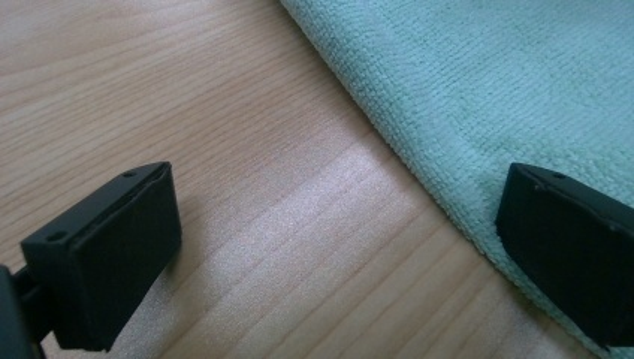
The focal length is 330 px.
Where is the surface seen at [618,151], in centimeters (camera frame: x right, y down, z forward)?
(9.0, -0.8, 9.6)

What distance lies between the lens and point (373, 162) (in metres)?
0.106

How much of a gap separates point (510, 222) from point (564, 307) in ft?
0.070

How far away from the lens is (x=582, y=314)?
0.064m

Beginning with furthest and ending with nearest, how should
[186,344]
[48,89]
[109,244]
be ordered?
[48,89] > [186,344] > [109,244]

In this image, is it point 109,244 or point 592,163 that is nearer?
point 109,244

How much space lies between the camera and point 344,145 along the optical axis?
108 millimetres

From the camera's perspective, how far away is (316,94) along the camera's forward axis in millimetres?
116

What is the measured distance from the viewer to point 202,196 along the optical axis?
0.100 meters

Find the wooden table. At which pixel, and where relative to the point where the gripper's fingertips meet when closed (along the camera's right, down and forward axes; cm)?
[186, 112], offset (-5.5, -2.5, 0.0)

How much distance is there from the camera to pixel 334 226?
97mm

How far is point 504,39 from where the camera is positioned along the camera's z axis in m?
0.113

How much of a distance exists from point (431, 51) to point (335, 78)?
3.4 cm

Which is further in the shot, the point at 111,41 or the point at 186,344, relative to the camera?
the point at 111,41

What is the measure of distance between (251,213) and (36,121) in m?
0.082

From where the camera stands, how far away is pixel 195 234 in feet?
0.314

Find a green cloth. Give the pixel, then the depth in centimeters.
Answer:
(485, 83), 10.4 centimeters

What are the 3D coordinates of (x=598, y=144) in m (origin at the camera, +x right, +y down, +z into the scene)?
(0.085, -0.011, 0.097)

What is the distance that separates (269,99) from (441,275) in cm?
8.0
